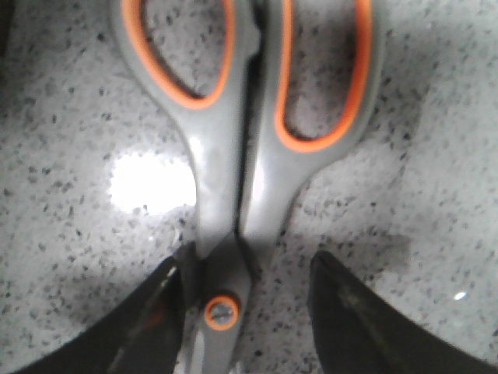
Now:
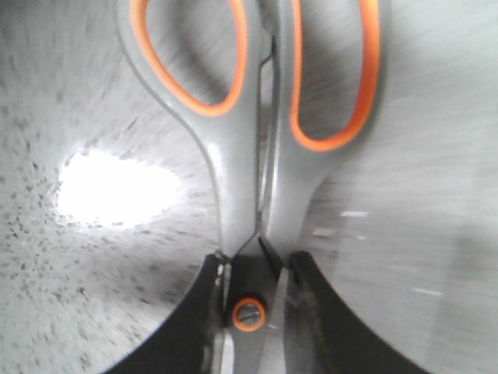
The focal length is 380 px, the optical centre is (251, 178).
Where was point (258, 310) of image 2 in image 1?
moved
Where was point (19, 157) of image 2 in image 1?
[62, 222]
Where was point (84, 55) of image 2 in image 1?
[136, 104]
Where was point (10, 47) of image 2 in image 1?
[51, 95]
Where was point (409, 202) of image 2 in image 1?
out of view
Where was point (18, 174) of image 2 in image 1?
[60, 241]
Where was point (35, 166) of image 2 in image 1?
[79, 232]
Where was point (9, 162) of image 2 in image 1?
[51, 227]
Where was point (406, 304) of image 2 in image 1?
out of view
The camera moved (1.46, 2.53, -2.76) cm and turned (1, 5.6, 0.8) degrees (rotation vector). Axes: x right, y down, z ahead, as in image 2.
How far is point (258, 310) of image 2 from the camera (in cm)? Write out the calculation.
Same point in image 1: it moved, so can't triangulate
Depth by eye ≈ 10.9 cm
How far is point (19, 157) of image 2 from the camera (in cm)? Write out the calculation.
Same point in image 1: (62, 222)
Lens distortion: small
Without the rotation = (62, 222) rotated by (-1, -5.6, -0.8) degrees = (13, 234)
Shift in y = 234 - 157 = 77 px
Pixels from centre = 234 - 178 = 56 px
Depth = (focal length * move down - pixels from centre * move ahead) / shift = (380 * 2.53 - 56 * (-2.76)) / 77 = (961.4 - (-154.56)) / 77 = 1115.96 / 77 = 14.5 cm
